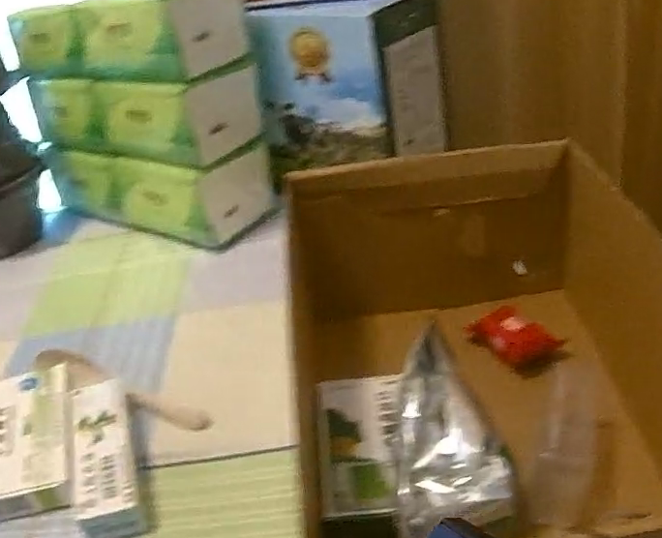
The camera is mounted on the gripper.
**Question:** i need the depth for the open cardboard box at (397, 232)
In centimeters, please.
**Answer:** The depth is 52.8 centimeters.

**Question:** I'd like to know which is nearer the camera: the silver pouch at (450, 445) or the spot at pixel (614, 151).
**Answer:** the silver pouch at (450, 445)

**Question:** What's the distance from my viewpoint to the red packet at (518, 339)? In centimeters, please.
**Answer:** Approximately 48.8 centimeters.

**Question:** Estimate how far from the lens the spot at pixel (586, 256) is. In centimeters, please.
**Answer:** Estimated at 50.8 centimeters.

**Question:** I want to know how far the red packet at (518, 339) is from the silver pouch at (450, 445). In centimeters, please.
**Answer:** My estimate is 14.8 centimeters.

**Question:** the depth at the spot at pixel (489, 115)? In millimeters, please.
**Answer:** About 848 millimeters.

